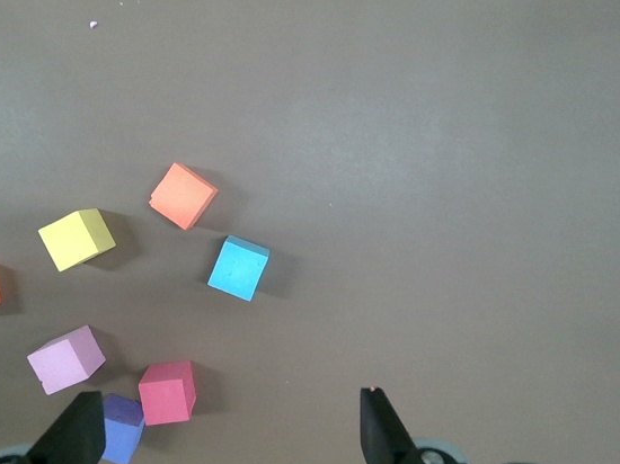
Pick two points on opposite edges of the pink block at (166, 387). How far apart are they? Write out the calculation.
True span ≈ 7.6 cm
Edge pixels: (164, 364), (170, 421)
Span in the image = sqrt((170 - 164)^2 + (421 - 364)^2) = 57 px
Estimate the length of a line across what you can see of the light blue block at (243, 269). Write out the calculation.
True span ≈ 5.7 cm
Edge pixels: (217, 258), (260, 276)
Span in the image = sqrt((260 - 217)^2 + (276 - 258)^2) = 47 px
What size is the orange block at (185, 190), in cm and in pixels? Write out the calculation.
True span ≈ 6.5 cm
Edge pixels: (166, 218), (197, 174)
Span in the image = sqrt((197 - 166)^2 + (218 - 174)^2) = 54 px
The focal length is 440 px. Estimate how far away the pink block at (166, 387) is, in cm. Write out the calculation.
Distance from the camera = focal length * true span / span in the image = 440 * 7.6 / 57 = 58.7 cm
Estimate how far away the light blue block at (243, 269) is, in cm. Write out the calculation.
Distance from the camera = focal length * true span / span in the image = 440 * 5.7 / 47 = 53.4 cm
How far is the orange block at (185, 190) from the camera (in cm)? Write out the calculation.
Distance from the camera = focal length * true span / span in the image = 440 * 6.5 / 54 = 53.0 cm
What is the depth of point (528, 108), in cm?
55.7
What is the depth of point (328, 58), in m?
0.562
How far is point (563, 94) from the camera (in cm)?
55.3
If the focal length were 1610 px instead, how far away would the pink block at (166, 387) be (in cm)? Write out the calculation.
Distance from the camera = focal length * true span / span in the image = 1610 * 7.6 / 57 = 214.7 cm
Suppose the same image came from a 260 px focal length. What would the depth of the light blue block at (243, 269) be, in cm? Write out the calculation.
Distance from the camera = focal length * true span / span in the image = 260 * 5.7 / 47 = 31.5 cm
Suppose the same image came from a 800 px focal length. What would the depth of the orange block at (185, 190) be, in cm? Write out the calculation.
Distance from the camera = focal length * true span / span in the image = 800 * 6.5 / 54 = 96.3 cm
